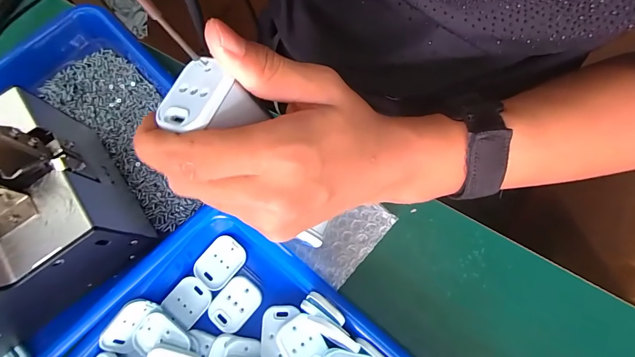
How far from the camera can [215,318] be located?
0.835 ft

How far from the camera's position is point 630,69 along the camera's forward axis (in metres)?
0.203

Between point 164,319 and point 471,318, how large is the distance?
8.94 inches

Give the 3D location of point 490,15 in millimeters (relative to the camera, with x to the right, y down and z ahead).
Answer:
(95, -90, 185)

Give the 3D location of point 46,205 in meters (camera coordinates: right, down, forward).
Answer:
(-0.162, 0.016, 0.201)

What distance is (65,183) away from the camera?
0.206m

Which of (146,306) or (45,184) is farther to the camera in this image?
(146,306)

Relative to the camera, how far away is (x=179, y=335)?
0.246 metres

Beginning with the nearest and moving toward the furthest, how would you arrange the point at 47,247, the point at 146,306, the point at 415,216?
the point at 47,247 < the point at 146,306 < the point at 415,216

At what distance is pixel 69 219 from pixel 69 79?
0.629ft

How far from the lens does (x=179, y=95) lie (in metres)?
0.155

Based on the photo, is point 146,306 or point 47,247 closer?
point 47,247

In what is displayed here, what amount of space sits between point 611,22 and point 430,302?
0.655ft

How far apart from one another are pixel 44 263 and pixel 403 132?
0.219m

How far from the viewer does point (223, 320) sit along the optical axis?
254 mm

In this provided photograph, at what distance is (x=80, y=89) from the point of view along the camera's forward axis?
319 millimetres

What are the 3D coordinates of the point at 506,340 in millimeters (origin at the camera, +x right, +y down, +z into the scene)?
(140, 120, 251)

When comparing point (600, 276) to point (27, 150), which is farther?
point (600, 276)

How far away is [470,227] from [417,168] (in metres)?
0.114

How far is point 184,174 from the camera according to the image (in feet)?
0.459

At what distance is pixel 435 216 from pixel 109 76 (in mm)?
322

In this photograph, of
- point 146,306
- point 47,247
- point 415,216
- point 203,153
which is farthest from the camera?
point 415,216

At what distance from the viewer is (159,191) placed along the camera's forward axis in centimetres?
28.2
